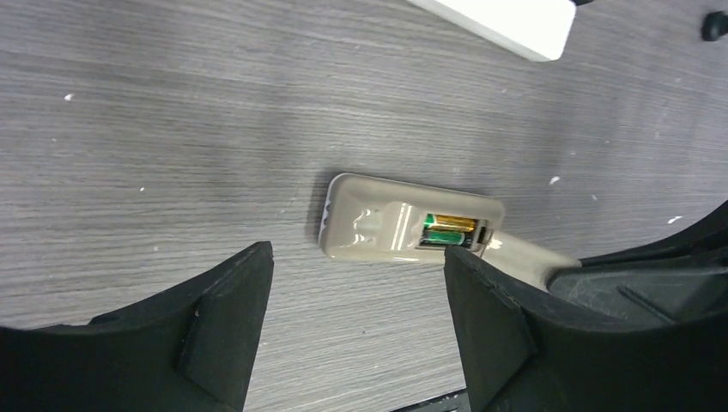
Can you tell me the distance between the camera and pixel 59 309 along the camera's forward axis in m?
0.169

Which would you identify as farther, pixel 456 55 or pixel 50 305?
pixel 456 55

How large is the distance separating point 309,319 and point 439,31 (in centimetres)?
19.2

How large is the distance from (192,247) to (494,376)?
155 mm

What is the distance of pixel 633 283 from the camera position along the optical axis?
202mm

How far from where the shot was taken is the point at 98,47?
0.490ft

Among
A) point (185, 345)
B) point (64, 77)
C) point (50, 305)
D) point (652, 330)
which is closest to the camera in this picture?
point (652, 330)

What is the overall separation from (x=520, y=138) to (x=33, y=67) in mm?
276

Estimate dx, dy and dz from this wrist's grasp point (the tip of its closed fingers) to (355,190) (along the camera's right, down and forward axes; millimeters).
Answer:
(-1, -27, 52)

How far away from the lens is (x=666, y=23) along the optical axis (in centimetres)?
31.2

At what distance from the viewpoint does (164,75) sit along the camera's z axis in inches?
6.38

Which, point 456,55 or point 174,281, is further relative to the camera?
point 456,55

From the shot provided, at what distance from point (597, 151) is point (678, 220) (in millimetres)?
205

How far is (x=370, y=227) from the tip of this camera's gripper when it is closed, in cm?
5.9

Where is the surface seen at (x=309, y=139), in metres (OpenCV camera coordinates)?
(-0.029, -0.036, 0.200)

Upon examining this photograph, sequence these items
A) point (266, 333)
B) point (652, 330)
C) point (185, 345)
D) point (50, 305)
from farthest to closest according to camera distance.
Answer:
point (266, 333) > point (50, 305) > point (185, 345) > point (652, 330)

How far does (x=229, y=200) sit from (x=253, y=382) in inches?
4.64

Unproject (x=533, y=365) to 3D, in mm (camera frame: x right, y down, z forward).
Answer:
(34, 31, 73)

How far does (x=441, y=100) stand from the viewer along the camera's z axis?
0.232 meters

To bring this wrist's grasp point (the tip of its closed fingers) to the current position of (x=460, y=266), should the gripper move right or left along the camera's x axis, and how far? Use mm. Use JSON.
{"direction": "right", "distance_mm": 36}

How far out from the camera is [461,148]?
0.250 metres

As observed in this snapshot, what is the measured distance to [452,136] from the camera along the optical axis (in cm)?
24.3

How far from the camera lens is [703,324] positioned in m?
0.040

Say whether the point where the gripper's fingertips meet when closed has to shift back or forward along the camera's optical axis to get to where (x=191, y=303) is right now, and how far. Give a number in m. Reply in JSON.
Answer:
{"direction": "back", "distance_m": 0.064}

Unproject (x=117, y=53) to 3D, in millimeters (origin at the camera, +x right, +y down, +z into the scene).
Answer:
(-103, -64, 152)

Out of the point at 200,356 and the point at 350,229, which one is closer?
the point at 200,356

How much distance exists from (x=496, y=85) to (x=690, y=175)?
1.052 feet
